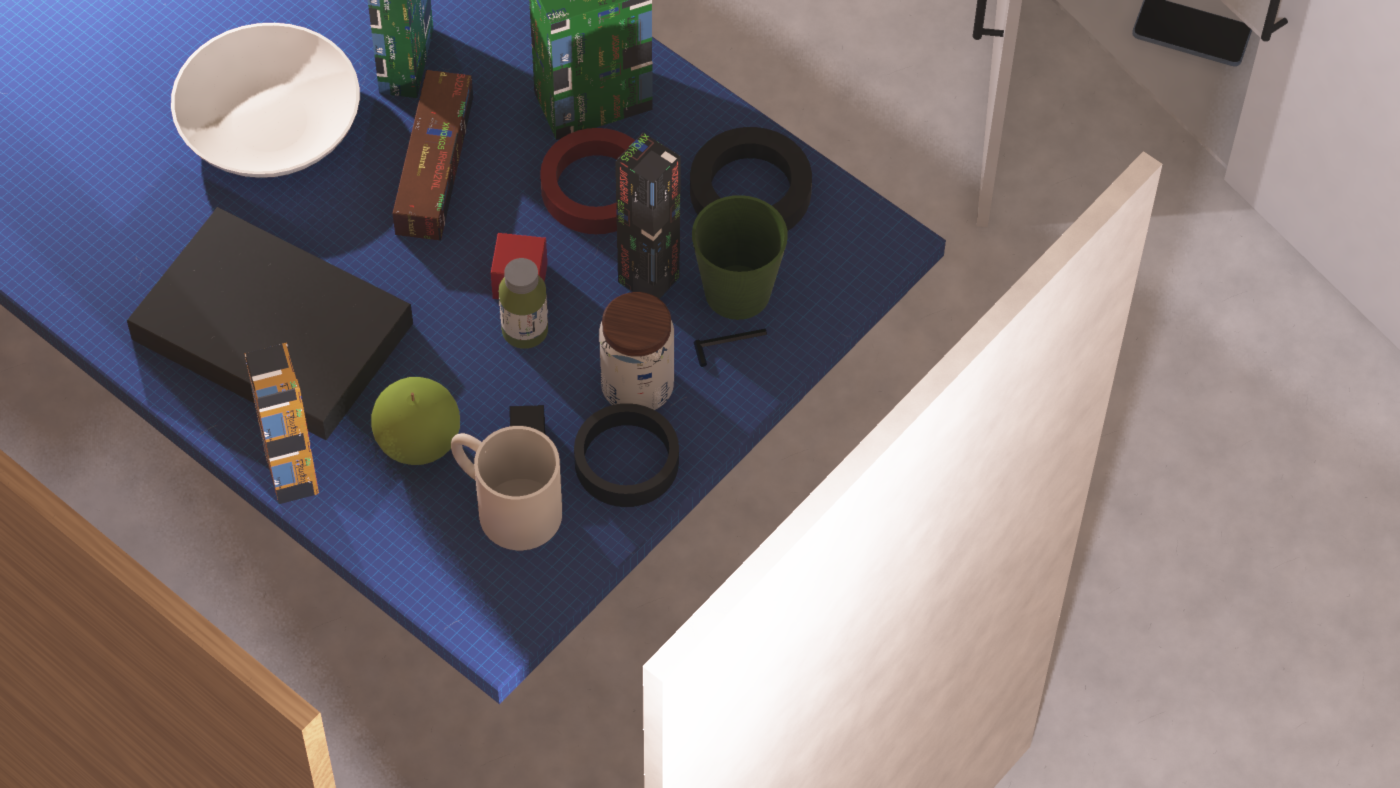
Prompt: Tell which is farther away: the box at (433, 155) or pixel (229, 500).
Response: Pixel (229, 500)

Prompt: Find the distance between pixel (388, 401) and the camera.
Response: 9 feet

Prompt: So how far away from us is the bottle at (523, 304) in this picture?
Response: 9 feet

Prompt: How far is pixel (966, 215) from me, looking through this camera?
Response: 13 feet

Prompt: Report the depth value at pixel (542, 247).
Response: 10 feet

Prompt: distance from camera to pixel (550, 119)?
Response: 10 feet

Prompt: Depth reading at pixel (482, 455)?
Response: 9 feet

